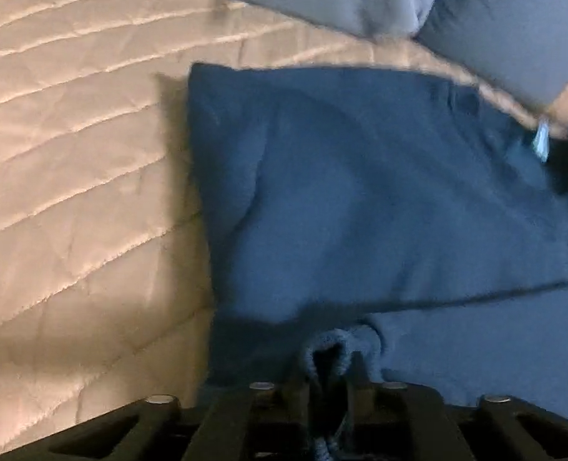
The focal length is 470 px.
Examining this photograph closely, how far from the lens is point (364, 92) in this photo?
29.7 cm

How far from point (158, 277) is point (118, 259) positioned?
2.0cm

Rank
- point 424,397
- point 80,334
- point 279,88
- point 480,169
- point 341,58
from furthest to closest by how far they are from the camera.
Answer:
1. point 341,58
2. point 480,169
3. point 279,88
4. point 80,334
5. point 424,397

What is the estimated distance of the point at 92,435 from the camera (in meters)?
0.076

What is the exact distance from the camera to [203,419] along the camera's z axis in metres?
0.082

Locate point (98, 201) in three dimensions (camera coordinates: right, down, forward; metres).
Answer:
(-0.089, -0.015, 0.205)

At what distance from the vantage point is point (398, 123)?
289mm

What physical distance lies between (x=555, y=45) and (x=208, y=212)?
0.377 m

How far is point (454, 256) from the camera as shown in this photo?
23.3cm

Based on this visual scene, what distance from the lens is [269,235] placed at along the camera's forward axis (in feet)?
0.643

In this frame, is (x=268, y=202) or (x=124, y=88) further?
(x=124, y=88)

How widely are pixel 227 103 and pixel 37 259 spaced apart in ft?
0.409

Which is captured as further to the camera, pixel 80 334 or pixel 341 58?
pixel 341 58

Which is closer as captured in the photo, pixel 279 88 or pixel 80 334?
pixel 80 334

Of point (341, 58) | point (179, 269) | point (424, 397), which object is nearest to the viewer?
point (424, 397)

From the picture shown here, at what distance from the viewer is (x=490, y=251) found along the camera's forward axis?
24.7cm

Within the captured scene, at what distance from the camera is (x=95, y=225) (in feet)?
0.649

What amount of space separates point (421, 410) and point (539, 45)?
16.45 inches

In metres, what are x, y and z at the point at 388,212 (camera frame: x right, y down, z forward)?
(0.054, -0.010, 0.231)

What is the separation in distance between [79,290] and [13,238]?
41 mm

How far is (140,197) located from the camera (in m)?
0.214

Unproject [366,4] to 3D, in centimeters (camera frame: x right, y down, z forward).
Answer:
(6.4, -18.9, 34.2)
